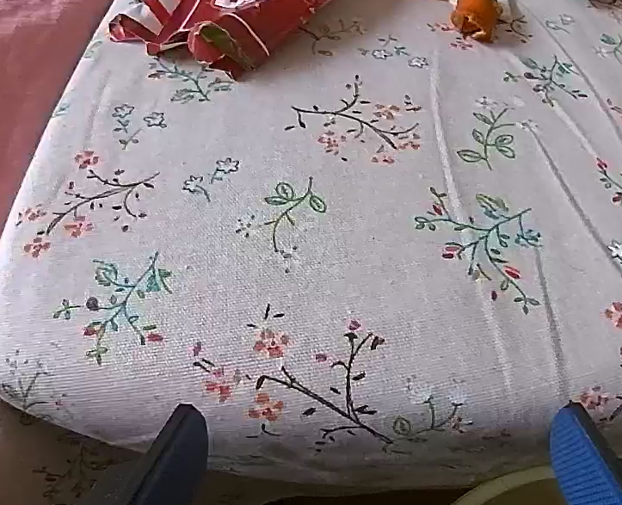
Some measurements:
Q1. What distance is pixel [610, 102] from the camera at?
1. 104 mm 2. 448 mm 3. 50 mm 4. 216 mm
A1. 4

Q2. Estimate the distance between the camera and pixel [488, 364].
1. 76 mm 2. 38 mm 3. 150 mm 4. 19 mm
A2. 3

Q3. What is the depth value of pixel [489, 428]?
1. 80 mm 2. 150 mm
A3. 2

Q4. From where the camera stands, is pixel [423, 385] or pixel [299, 188] closer?
1. pixel [299, 188] 2. pixel [423, 385]
A4. 2

